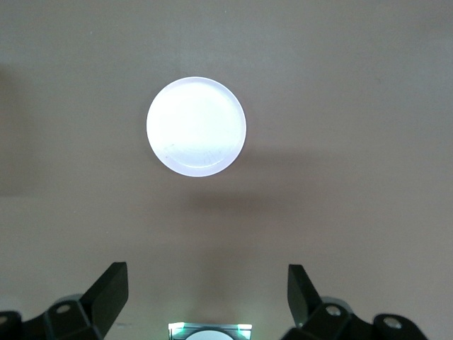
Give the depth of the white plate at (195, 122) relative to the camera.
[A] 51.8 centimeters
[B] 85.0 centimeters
[A]
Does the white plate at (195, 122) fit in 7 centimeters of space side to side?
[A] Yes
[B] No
[B]
